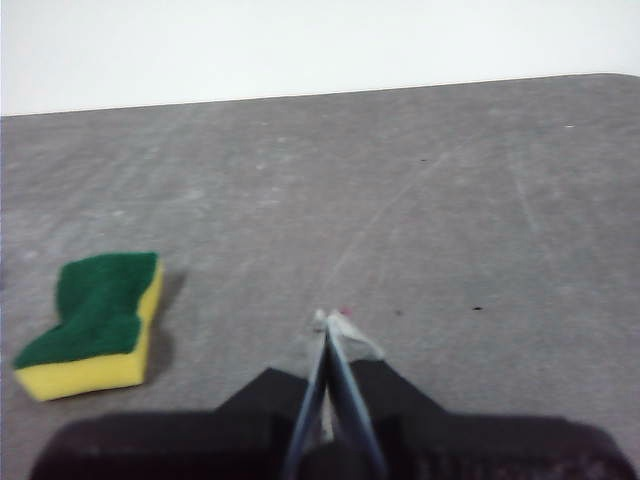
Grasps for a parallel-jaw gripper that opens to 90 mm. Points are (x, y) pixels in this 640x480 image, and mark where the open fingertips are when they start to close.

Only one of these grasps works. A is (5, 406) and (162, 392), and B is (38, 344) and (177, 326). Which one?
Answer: B

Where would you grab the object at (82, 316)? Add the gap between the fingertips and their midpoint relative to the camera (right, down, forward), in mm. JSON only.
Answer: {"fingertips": [[48, 313], [167, 309]], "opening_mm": 85, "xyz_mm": [-152, 51, 314]}

